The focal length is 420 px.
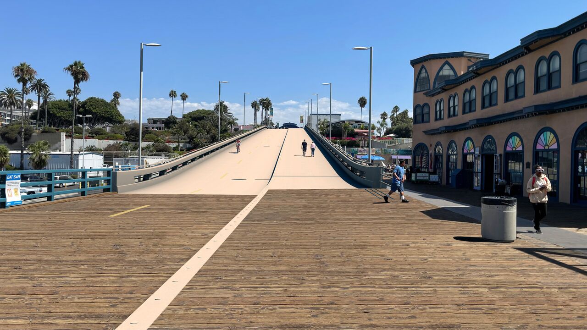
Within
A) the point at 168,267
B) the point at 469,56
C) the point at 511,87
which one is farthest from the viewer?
the point at 469,56

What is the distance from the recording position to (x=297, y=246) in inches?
325

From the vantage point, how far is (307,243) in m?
8.60

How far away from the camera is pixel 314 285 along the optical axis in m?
5.68

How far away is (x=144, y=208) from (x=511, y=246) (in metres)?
11.1

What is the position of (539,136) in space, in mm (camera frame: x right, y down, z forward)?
(12896, -1505, 22125)

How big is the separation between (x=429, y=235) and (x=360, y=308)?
212 inches

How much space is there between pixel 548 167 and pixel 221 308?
71.0 feet

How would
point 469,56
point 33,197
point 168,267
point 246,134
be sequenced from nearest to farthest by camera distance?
point 168,267 < point 33,197 < point 469,56 < point 246,134

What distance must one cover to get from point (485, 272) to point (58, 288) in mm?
6048

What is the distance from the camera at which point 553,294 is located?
5352 mm

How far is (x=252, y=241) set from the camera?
8.72m

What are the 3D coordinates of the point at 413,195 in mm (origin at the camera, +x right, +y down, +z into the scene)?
(5835, 1506, 20500)

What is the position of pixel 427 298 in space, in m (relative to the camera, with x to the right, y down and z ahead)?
(1.65, 1.64, 5.17)

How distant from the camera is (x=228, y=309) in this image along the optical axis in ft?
15.7

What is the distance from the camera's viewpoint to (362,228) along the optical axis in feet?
34.7

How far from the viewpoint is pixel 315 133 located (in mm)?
67688

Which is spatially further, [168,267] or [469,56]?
[469,56]

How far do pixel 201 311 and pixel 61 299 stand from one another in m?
1.80

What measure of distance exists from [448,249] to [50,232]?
8.63 meters

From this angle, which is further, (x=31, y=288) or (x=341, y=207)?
(x=341, y=207)

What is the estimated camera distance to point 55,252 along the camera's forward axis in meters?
7.54

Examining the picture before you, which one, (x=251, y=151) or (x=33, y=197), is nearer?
(x=33, y=197)
